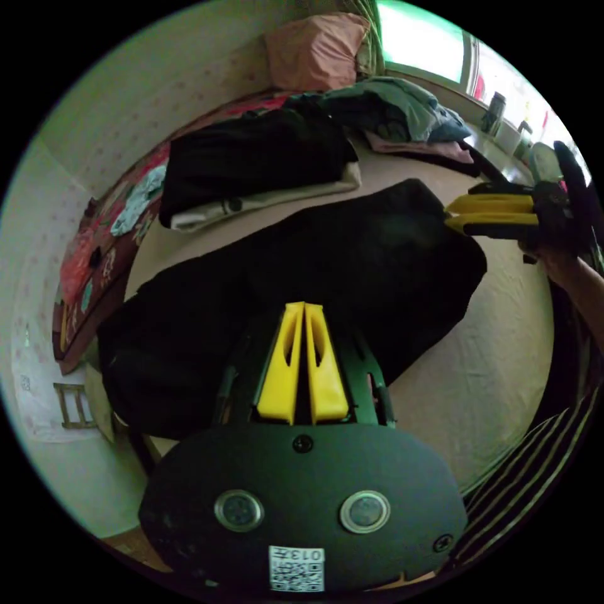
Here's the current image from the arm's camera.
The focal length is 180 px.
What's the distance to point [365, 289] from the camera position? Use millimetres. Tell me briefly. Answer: The camera depth at point [365, 289] is 203 mm.
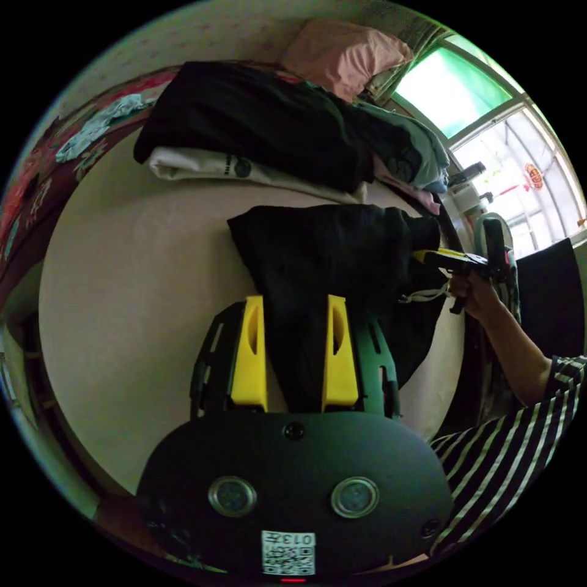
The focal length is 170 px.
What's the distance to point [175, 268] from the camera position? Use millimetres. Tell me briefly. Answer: The camera depth at point [175, 268] is 155 mm.
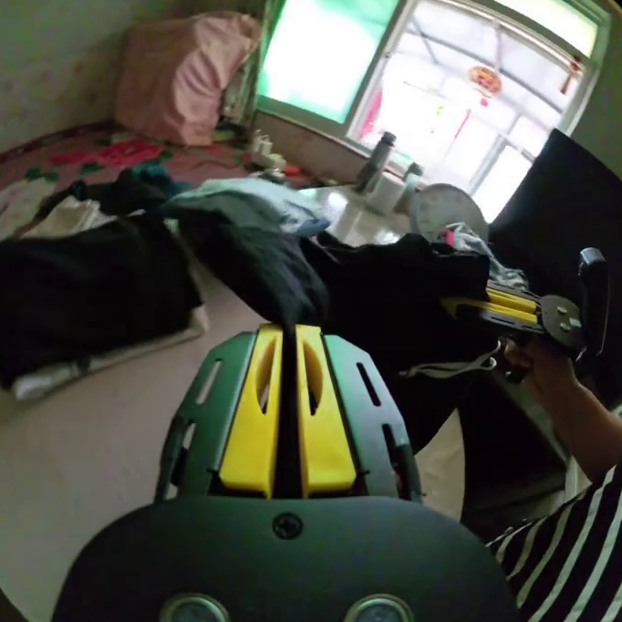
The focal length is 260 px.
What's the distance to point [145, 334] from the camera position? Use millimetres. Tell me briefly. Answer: The camera depth at point [145, 334] is 355 mm.
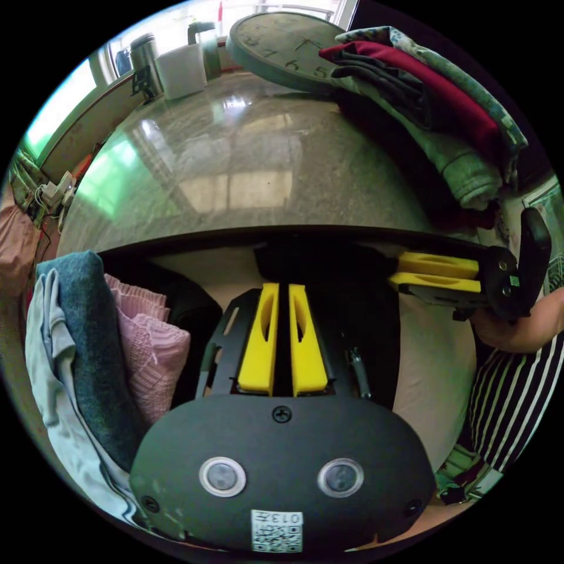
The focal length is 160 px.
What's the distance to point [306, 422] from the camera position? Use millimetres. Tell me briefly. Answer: The camera depth at point [306, 422] is 42 mm.
